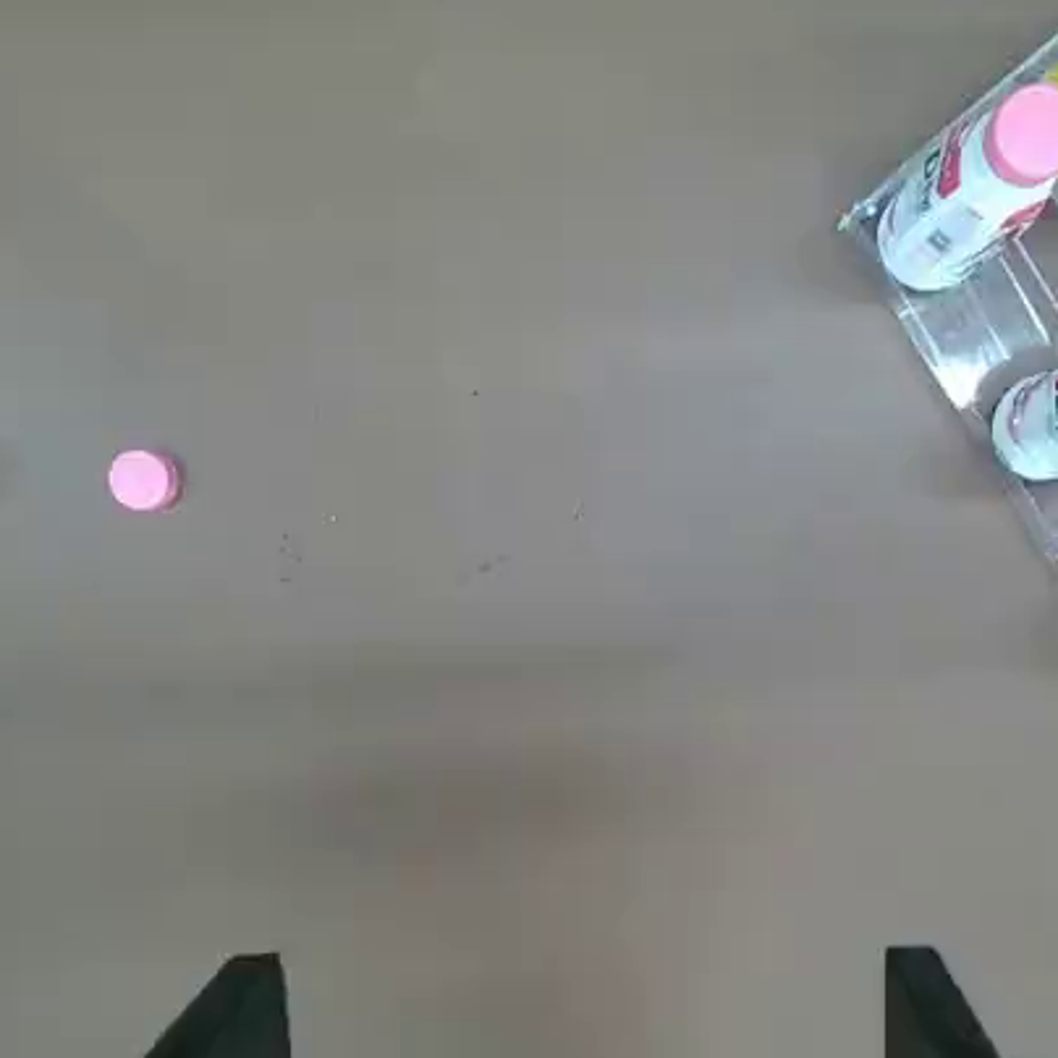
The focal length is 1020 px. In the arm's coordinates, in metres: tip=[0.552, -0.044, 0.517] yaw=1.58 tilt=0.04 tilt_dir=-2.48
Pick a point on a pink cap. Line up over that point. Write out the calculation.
Pink cap: pixel (1033, 137)
Going straight down, the gripper lands at: (659, 618)
Offset right in the image ≈ 0.171 m
Offset up in the image ≈ 0.232 m
Image right, in the arm's axes = (cos(yaw), sin(yaw)) = (cos(1.58), sin(1.58)) = (-0.009, 1.000)
Image up, in the arm's axes = (-sin(yaw), cos(yaw)) = (-1.000, -0.009)
Move = offset right × image right + offset up × image up = 0.171 × (-0.009, 1.000) + 0.232 × (-1.000, -0.009) = (-0.234, 0.169) m
Target = tip + move = (0.552, -0.044) + (-0.234, 0.169) = (0.318, 0.125) m
Length of the move = √((-0.234)² + 0.169²) = 0.289 m
Lined up to begin with (within 0.02 m)? 0.289 ≥ 0.02, so no
